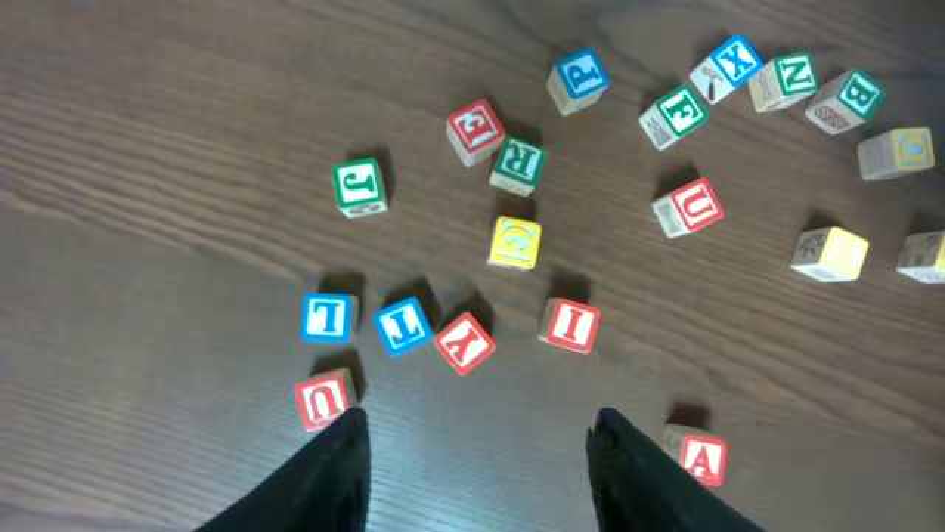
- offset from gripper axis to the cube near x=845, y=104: 26.8 cm right; 2.7 cm up
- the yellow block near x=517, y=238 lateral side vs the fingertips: right
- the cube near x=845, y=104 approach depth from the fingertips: 29.1 cm
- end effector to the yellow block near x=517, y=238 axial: 22.4 cm
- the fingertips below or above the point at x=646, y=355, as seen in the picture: below
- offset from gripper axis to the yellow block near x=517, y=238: 2.8 cm right; 5.1 cm down
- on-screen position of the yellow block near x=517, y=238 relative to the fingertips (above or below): above
